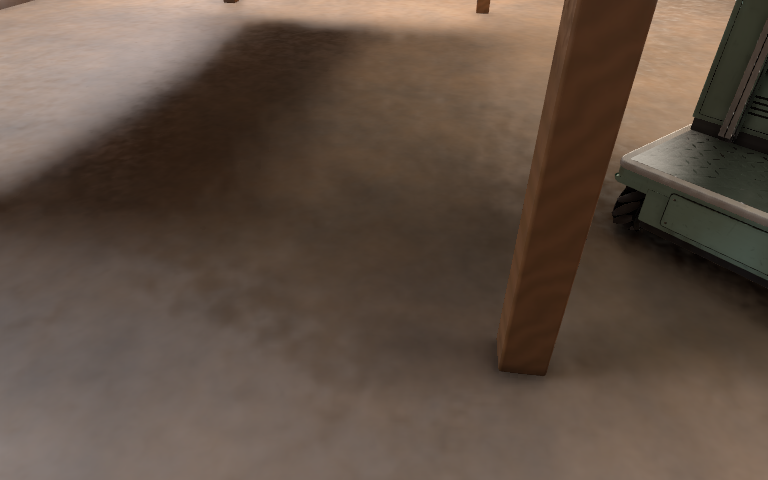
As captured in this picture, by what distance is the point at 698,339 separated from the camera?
32.12 inches

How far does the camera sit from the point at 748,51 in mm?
967

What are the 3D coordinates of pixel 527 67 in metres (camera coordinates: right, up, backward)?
(0.567, 0.682, -2.003)

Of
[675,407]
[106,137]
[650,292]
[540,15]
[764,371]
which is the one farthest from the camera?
[540,15]

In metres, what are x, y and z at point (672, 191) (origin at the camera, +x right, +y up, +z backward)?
(0.528, 0.089, -0.927)

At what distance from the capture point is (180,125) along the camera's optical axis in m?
1.491

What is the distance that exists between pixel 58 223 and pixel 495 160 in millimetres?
1027

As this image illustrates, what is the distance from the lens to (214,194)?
1.169 m

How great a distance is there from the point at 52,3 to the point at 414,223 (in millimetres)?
2961

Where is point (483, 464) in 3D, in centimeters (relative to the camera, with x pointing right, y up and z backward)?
(12.5, -28.2, -63.6)

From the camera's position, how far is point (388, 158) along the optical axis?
1.332 m

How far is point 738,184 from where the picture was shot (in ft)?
2.977

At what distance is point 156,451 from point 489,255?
651mm

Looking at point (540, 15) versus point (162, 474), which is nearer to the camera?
point (162, 474)

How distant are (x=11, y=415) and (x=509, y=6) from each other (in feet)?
10.068

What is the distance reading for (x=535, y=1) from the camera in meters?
3.118

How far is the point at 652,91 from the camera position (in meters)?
1.790

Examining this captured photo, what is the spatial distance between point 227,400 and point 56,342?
0.312 metres

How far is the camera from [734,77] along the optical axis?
39.37 inches

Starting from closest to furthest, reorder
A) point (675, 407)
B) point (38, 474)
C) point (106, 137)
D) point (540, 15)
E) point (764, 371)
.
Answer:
point (38, 474)
point (675, 407)
point (764, 371)
point (106, 137)
point (540, 15)

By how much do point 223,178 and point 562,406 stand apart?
0.911 metres

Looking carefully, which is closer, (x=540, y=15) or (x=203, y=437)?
(x=203, y=437)

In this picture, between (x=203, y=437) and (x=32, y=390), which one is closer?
(x=203, y=437)
